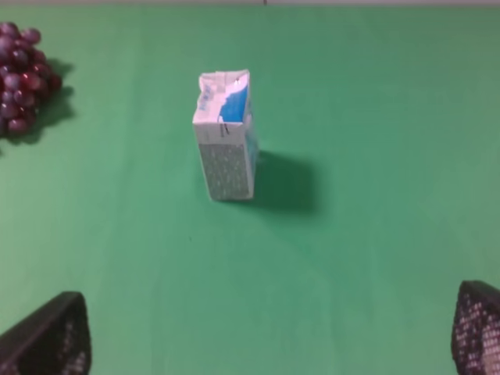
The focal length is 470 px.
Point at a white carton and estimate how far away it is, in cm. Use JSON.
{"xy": [223, 120], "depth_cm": 37.3}
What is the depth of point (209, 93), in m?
0.397
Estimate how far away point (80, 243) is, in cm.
43.9
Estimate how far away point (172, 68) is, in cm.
57.7
